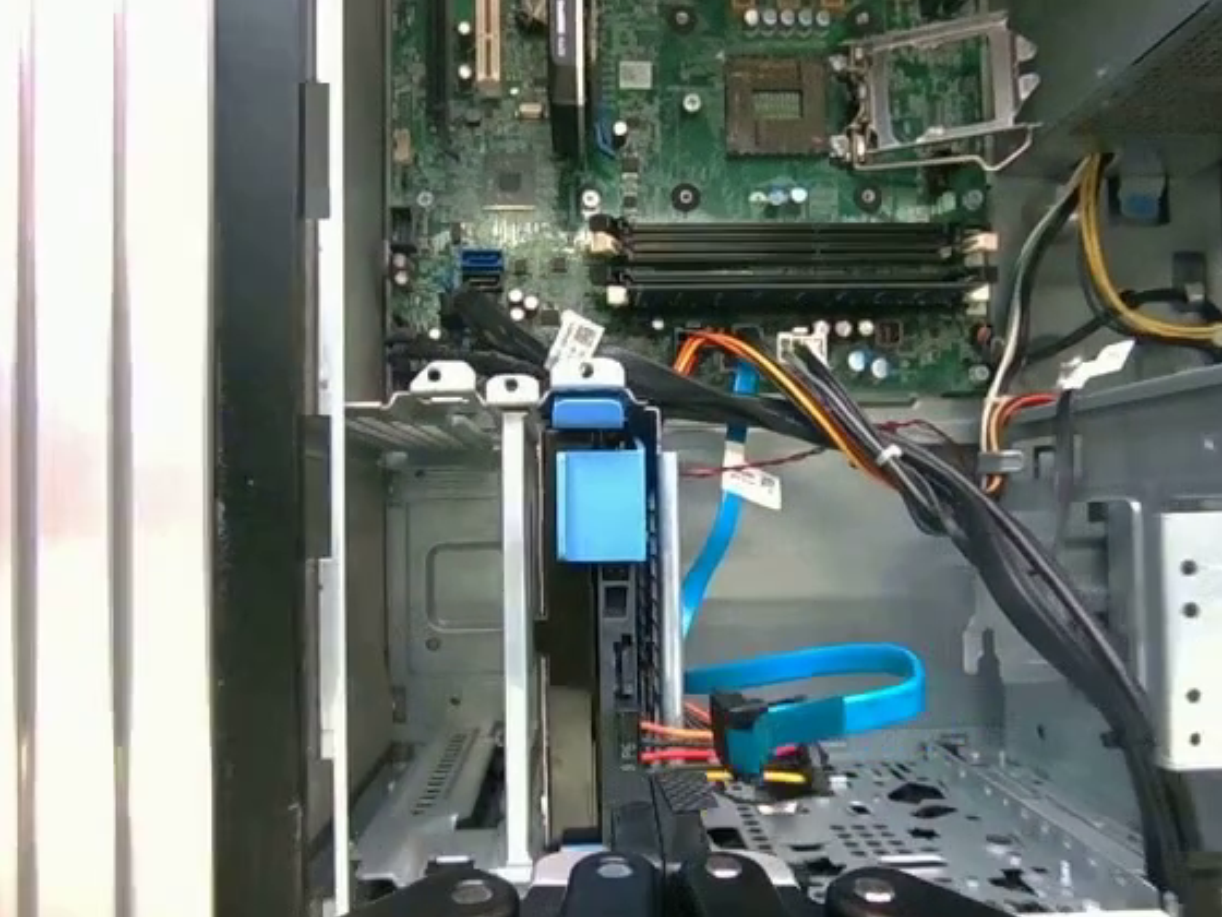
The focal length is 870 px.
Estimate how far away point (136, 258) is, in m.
0.362
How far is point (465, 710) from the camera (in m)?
0.352
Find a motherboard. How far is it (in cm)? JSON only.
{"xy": [625, 116], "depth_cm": 35.1}
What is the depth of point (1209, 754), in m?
0.201
